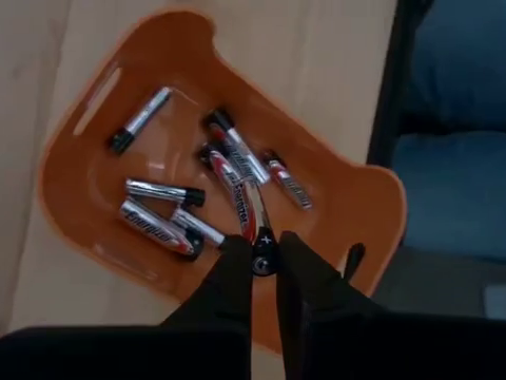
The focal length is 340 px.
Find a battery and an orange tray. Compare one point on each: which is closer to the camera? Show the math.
Battery: pixel (186, 195), depth ~ 18.3 cm
Orange tray: pixel (164, 56), depth ~ 16.0 cm
Compare the depths: 16.0 < 18.3
Closer: orange tray
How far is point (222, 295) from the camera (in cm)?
6.7
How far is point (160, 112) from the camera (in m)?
0.18
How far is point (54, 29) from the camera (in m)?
0.17
